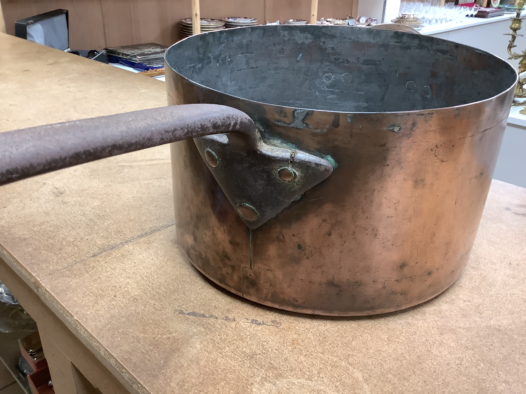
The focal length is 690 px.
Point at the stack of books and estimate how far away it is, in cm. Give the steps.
Pixel: (141, 53)
Edge pixels: (105, 50), (163, 55)
Size in pixels = √((163 - 105)² + (55 - 50)²) = 58 px
Real size ≈ 19.1 cm
Distance from the camera = focal length · real size / size in pixels = 690 · 19.1 / 58 = 227.2 cm
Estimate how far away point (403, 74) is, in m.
0.94
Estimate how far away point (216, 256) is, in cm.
74.2
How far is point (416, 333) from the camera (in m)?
0.73
